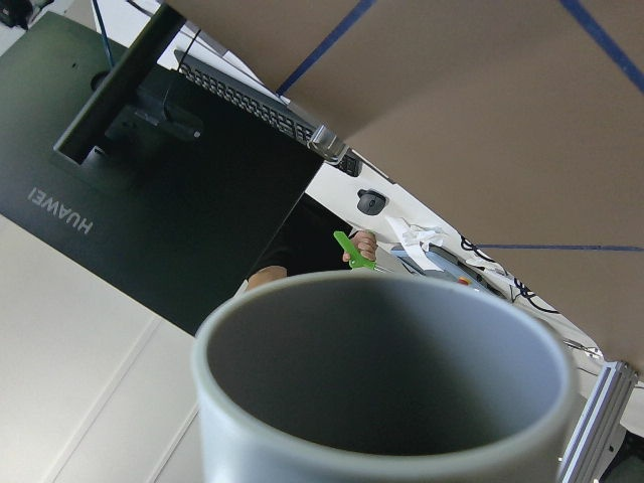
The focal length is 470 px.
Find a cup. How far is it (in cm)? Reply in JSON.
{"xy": [336, 376], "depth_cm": 14.2}
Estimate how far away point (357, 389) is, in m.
0.144
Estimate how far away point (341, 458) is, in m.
0.087
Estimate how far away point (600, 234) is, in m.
0.537
